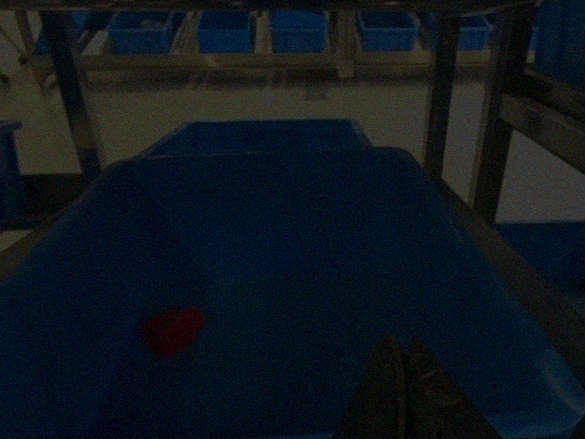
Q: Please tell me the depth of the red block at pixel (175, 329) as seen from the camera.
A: Roughly 21.3 inches
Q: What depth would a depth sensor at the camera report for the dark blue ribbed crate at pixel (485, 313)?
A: Roughly 13.0 inches
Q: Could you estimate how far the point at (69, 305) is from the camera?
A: Roughly 16.9 inches
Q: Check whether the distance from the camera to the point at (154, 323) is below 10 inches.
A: No
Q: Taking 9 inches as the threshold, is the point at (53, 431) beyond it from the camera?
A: Yes
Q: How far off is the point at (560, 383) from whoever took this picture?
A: Roughly 9.5 inches
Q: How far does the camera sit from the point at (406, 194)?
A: Roughly 22.0 inches
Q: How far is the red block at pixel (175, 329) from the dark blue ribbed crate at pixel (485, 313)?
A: Roughly 12.6 inches
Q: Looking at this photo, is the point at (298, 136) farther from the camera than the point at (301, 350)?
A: Yes
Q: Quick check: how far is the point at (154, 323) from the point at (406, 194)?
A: Roughly 11.2 inches
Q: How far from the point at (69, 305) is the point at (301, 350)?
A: Roughly 8.8 inches
